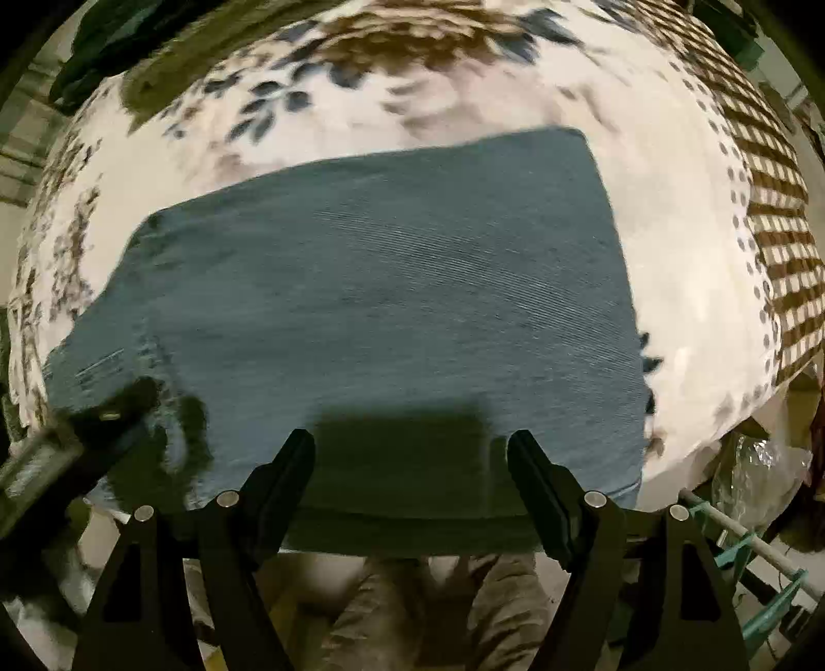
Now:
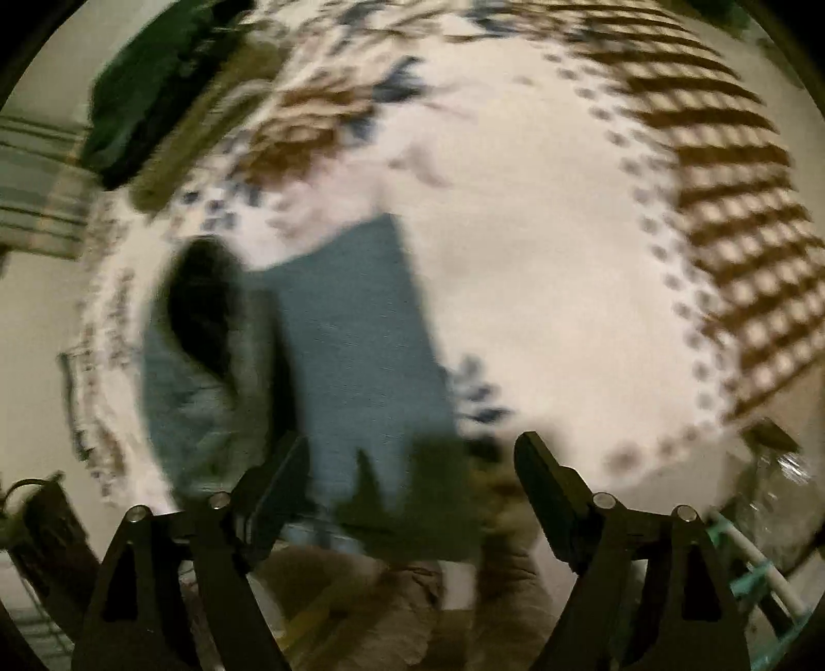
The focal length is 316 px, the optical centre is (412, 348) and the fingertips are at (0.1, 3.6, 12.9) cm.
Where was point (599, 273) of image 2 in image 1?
[713, 248]
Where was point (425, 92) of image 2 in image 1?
[579, 43]
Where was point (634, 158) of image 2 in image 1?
[732, 167]
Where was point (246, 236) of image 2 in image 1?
[334, 117]
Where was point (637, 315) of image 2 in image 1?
[735, 290]
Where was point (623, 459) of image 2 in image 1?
[724, 411]
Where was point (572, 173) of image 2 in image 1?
[700, 163]
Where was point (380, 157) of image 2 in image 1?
[546, 80]
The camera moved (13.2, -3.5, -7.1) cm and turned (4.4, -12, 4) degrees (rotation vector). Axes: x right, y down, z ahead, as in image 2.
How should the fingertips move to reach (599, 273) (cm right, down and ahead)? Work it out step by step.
In image 1: (713, 248)
Lens distortion: too large to triangulate
Depth ≈ 16.4 cm
Right of the camera ≈ 11.4 cm
Down from the camera ≈ -4.5 cm
Offset = (right, down, depth) - fingertips = (11.4, -4.5, 16.4) - (0.1, 3.6, 12.9) = (11.3, -8.1, 3.5) cm
Is that point where the fingertips would close? no
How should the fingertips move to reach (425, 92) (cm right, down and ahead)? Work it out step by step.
In image 1: (579, 43)
Lens distortion: too large to triangulate
Depth ≈ 19.4 cm
Right of the camera ≈ 1.0 cm
Down from the camera ≈ -20.9 cm
Offset = (right, down, depth) - fingertips = (1.0, -20.9, 19.4) - (0.1, 3.6, 12.9) = (0.9, -24.5, 6.5) cm
Is that point where the fingertips would close? no
